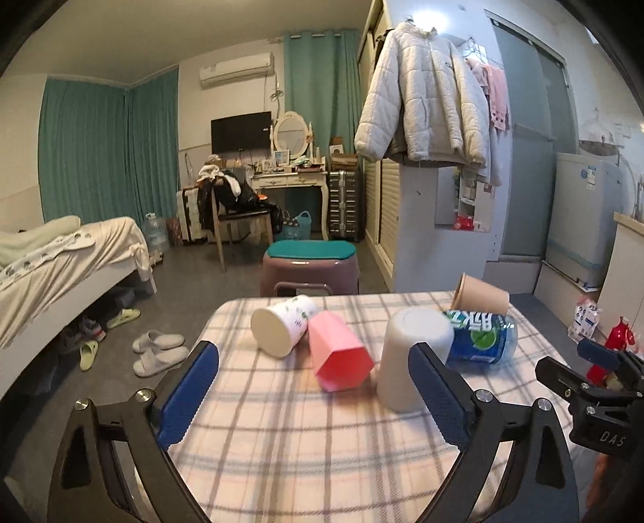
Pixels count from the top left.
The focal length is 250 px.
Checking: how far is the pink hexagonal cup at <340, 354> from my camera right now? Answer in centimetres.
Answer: I'd say 24.6 centimetres.
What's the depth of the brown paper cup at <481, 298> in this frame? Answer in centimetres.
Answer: It's 30.6 centimetres away.
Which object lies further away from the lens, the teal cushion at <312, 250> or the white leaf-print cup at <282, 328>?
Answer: the teal cushion
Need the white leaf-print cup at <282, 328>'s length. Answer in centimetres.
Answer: Around 9.6 centimetres, longest side.
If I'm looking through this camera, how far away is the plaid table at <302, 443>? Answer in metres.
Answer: The depth is 0.203 metres.
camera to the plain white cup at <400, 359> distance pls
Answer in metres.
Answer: Close to 0.208 metres.
